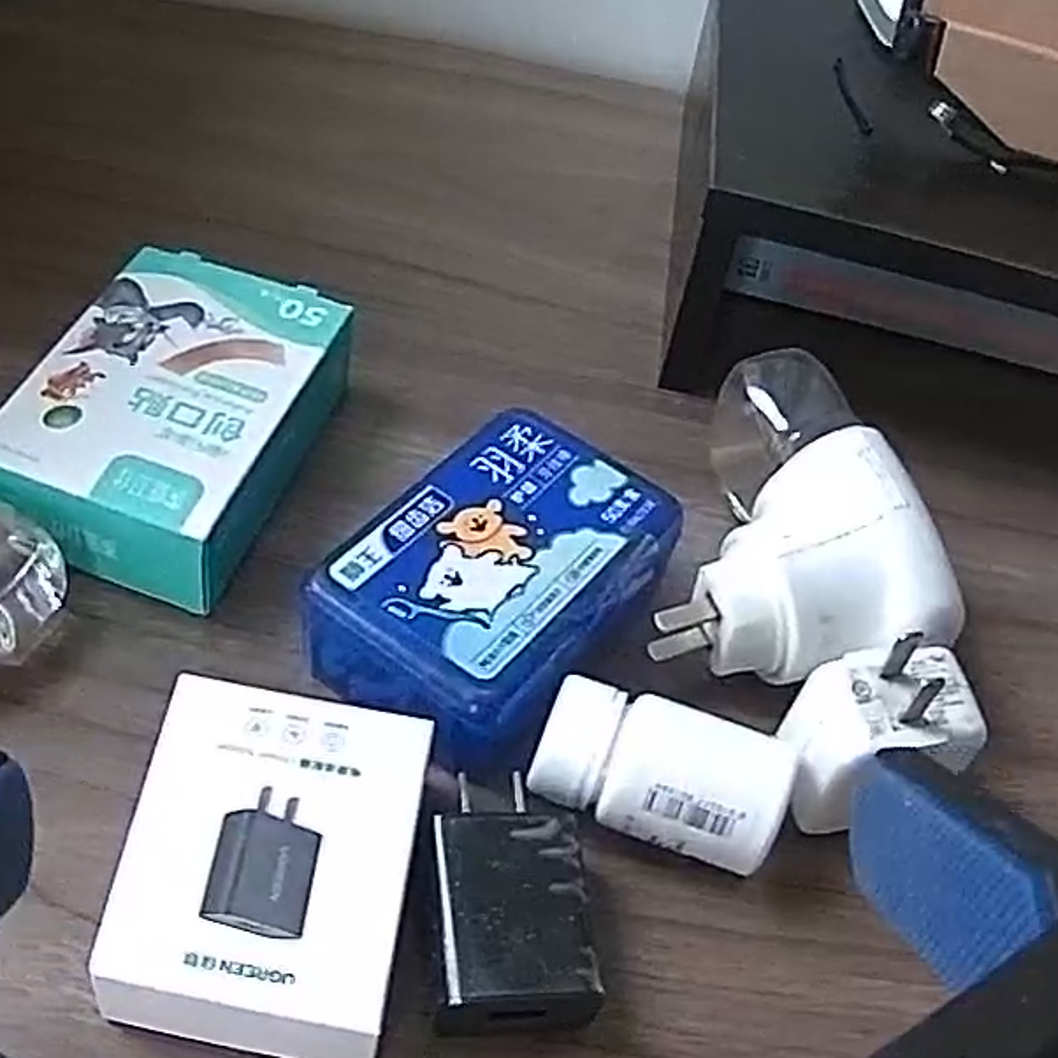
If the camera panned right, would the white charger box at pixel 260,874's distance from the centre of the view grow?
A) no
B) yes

B)

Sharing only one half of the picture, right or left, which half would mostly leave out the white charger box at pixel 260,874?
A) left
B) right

B)

